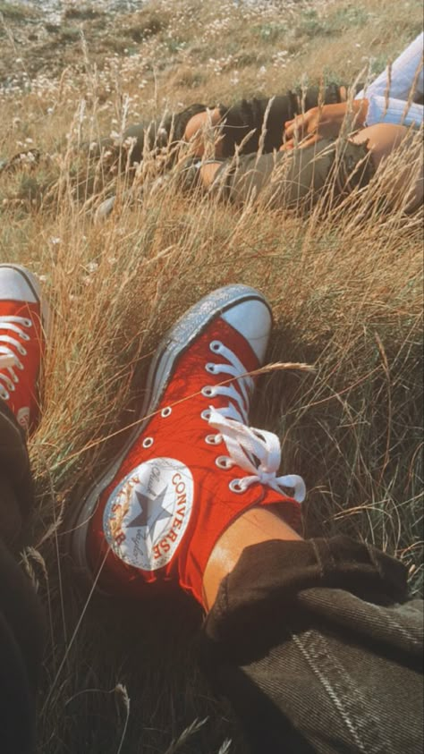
A gripper closing on the circular converse logo patch at (149, 512) needs an opening of about 75 mm.
